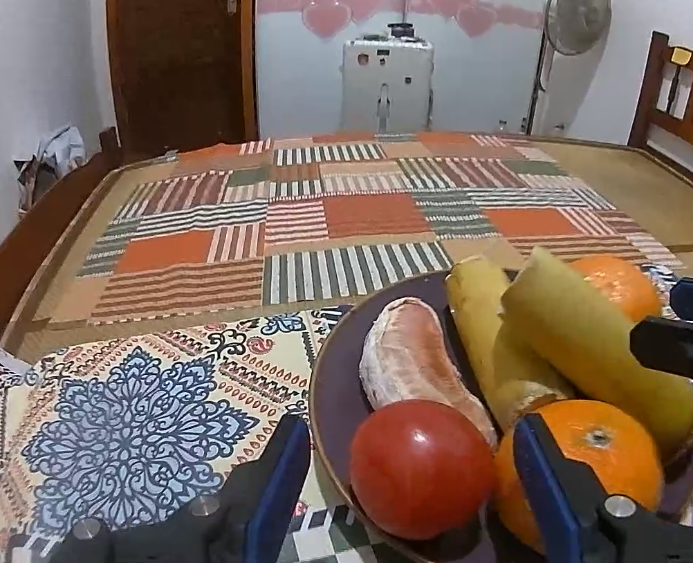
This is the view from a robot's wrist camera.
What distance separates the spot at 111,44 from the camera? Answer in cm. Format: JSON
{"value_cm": 200.6}
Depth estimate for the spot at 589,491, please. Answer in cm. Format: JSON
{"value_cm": 7.1}
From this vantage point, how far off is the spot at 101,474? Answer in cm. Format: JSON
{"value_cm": 17.3}
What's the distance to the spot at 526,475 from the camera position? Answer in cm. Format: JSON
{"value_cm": 9.2}
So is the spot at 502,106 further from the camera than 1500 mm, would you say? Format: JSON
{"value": true}
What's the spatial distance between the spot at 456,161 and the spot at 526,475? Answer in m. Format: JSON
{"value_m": 1.044}
